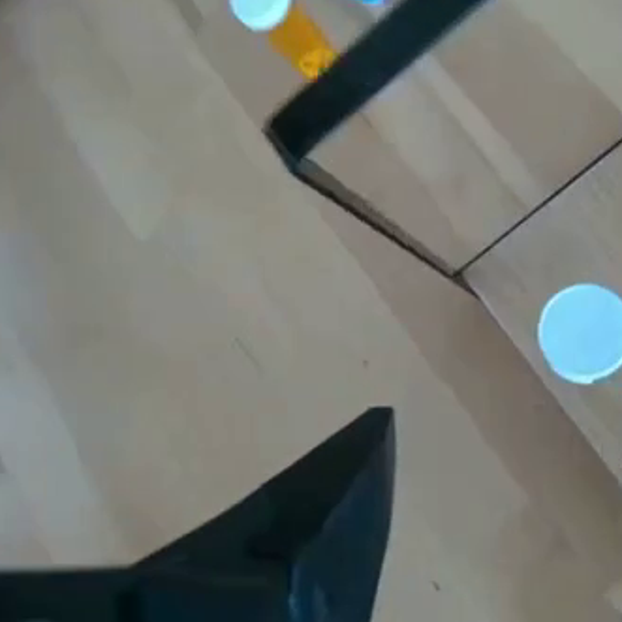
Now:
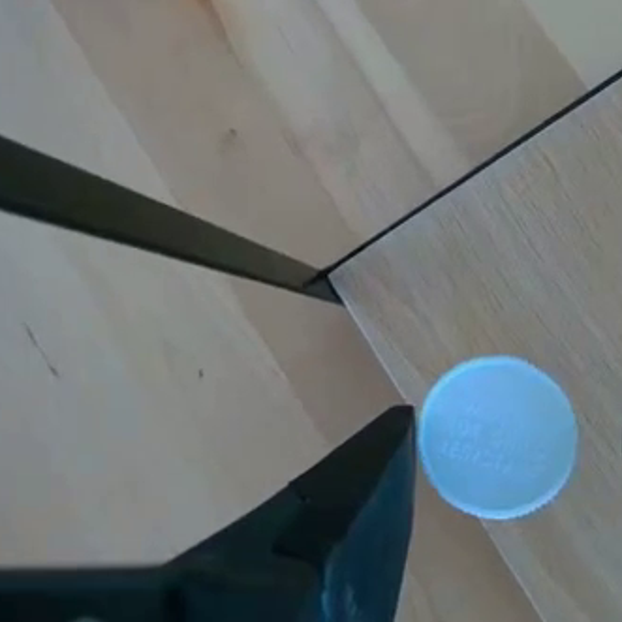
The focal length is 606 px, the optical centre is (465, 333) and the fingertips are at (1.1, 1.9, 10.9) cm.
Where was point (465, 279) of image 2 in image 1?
[556, 266]
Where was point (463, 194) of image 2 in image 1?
[548, 211]
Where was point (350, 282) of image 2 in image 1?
[477, 276]
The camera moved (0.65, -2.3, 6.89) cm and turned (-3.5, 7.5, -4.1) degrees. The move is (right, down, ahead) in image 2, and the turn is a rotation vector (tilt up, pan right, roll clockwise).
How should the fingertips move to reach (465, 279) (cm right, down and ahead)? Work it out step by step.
Match in image 1: (556, 266)
Lens distortion: small
With the camera's turn undone = (556, 266) rotated by (3.5, -7.5, 4.1) degrees = (482, 233)
Disparity in y = 233 - 279 = -46 px
Pixels from centre = 233 - 333 = -100 px
Depth = (focal length × move down - pixels from centre × move ahead) / disparity = (606 × (-2.3) - (-100) × 6.89) / (-46) = (-1393.8 - (-689)) / (-46) = -704.8 / (-46) = 15.3 cm
Right of the camera = (x - centre x) × depth / focal length = (465 - 465) × 15.3 / 606 = 0.0 cm
Down from the camera = (y - centre y) × depth / focal length = (279 - 333) × 15.3 / 606 = -1.4 cm
From the fingertips = (right, down, depth) - fingertips = (0.0, -1.4, 15.3) - (1.1, 1.9, 10.9) = (-1.1, -3.3, 4.4) cm
Between the fingers? no
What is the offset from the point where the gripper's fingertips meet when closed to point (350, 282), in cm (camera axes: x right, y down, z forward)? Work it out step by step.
Match in image 1: (477, 276)
Lens distortion: small
With the camera's turn undone = (477, 276) rotated by (3.5, -7.5, 4.1) degrees = (403, 236)
Disparity in x = 403 - 350 = 53 px
Pixels from centre = 403 - 465 = -62 px
Depth = (focal length × move right - pixels from centre × move ahead) / disparity = (606 × 0.65 - (-62) × 6.89) / 53 = (393.9 - (-427.18)) / 53 = 821.08 / 53 = 15.5 cm
Right of the camera = (x - centre x) × depth / focal length = (350 - 465) × 15.5 / 606 = -2.9 cm
Down from the camera = (y - centre y) × depth / focal length = (282 - 333) × 15.5 / 606 = -1.3 cm
From the fingertips = (right, down, depth) - fingertips = (-2.9, -1.3, 15.5) - (1.1, 1.9, 10.9) = (-4.0, -3.2, 4.6) cm
Between the fingers? no
